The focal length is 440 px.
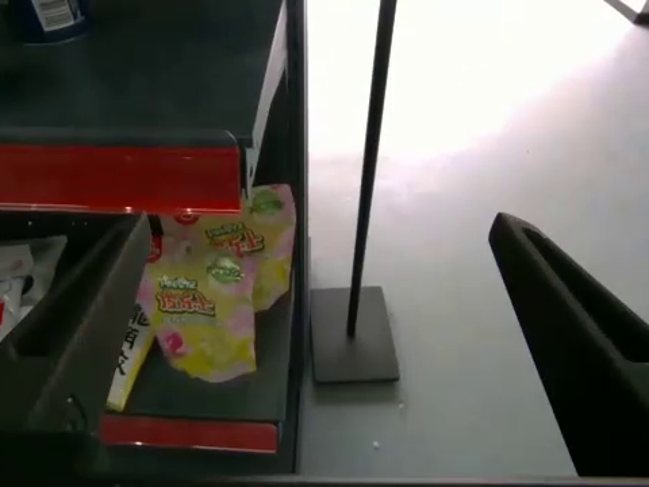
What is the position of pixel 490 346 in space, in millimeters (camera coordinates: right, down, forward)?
(449, 284, 1268)

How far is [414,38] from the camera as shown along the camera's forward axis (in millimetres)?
2403

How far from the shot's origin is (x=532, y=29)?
2.469 metres

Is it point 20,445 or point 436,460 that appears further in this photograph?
point 436,460

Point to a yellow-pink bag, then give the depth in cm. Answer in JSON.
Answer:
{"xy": [210, 290], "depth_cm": 50.7}

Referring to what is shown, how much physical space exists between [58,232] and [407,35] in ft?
7.205

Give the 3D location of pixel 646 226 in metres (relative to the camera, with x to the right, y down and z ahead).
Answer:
(1.091, -0.057, 1.632)

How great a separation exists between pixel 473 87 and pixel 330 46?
2.398 feet

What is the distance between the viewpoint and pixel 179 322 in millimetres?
544

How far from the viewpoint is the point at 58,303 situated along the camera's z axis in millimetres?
86

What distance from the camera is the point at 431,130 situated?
192.4cm

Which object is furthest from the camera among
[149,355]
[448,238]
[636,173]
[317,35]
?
[317,35]

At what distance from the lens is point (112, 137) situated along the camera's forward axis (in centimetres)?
25.6

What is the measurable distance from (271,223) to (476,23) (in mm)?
2388

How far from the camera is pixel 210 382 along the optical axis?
0.592m

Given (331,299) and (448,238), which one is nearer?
(331,299)

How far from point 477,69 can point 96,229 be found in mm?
2035

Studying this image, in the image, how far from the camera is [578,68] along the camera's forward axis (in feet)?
7.371
